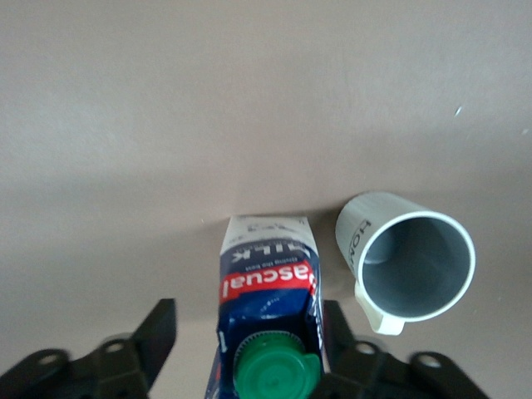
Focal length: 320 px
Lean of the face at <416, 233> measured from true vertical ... 10°
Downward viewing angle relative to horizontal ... 79°
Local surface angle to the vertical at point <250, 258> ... 1°
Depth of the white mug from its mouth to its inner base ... 3.7 in
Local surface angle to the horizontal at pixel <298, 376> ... 8°
